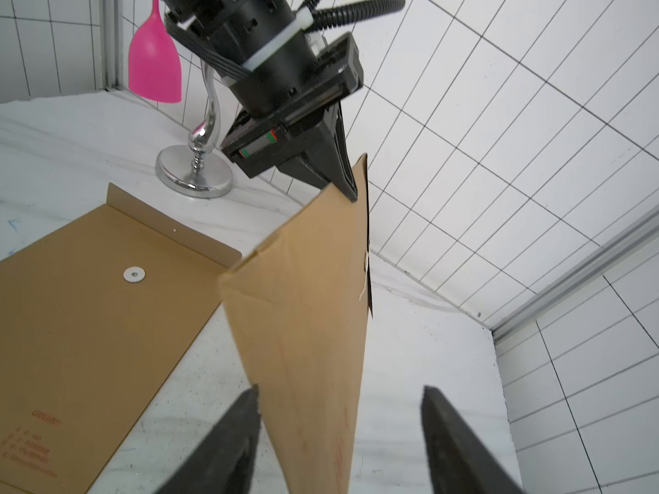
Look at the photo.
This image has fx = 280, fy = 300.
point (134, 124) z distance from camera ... 65 cm
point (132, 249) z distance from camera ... 44 cm
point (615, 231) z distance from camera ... 53 cm
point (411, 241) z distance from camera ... 69 cm
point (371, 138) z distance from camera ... 61 cm
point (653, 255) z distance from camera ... 47 cm
